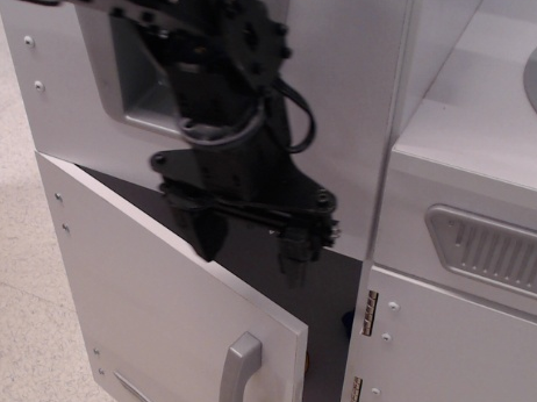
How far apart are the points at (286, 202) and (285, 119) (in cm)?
4.3
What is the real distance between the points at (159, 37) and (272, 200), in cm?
9.2
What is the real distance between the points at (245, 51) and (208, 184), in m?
0.084
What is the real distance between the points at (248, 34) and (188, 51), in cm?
2.5
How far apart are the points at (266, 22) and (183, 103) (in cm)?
4.9
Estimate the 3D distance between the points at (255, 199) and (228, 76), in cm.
7.3
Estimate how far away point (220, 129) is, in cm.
30.6
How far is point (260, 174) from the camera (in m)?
0.338
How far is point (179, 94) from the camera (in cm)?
30.0
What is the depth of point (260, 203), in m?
0.338
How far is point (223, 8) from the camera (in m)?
0.251
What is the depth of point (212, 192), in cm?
34.8
